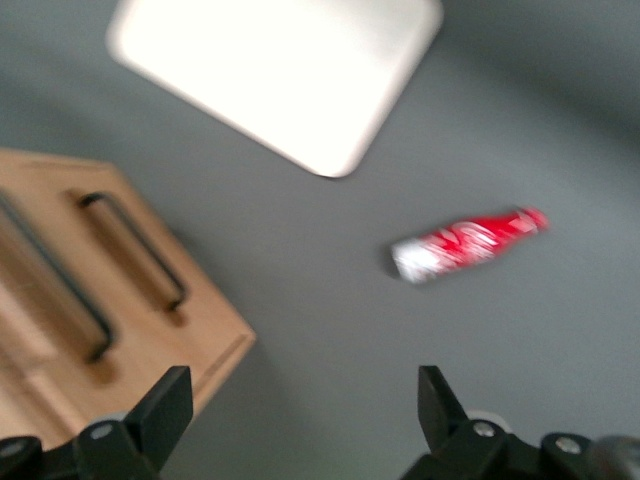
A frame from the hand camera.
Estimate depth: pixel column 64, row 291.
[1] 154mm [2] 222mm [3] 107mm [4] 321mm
[4]
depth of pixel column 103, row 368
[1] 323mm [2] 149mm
[1]
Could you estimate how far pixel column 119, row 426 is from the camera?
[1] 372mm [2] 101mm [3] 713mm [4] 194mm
[2]
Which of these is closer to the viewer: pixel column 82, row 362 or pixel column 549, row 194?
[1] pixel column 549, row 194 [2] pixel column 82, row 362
[2]
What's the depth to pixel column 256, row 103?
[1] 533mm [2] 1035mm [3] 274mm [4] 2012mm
[1]
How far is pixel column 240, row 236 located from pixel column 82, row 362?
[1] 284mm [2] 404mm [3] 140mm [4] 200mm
[1]
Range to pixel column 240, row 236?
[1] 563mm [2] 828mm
[1]
